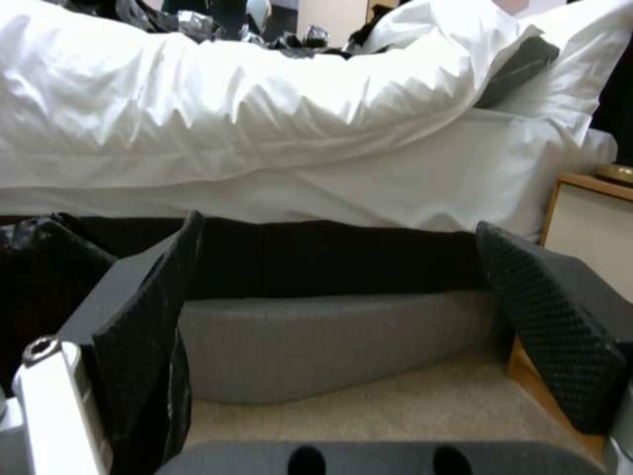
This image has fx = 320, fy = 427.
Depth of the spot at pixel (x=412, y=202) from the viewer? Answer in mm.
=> The depth is 661 millimetres.
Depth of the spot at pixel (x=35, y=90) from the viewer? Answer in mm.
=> The depth is 445 millimetres.
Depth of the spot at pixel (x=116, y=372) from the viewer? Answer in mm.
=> The depth is 76 millimetres.
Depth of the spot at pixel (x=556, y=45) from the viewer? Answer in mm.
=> The depth is 789 millimetres.
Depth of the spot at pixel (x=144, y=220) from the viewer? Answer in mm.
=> The depth is 556 millimetres.
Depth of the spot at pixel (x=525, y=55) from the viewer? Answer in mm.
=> The depth is 735 millimetres.
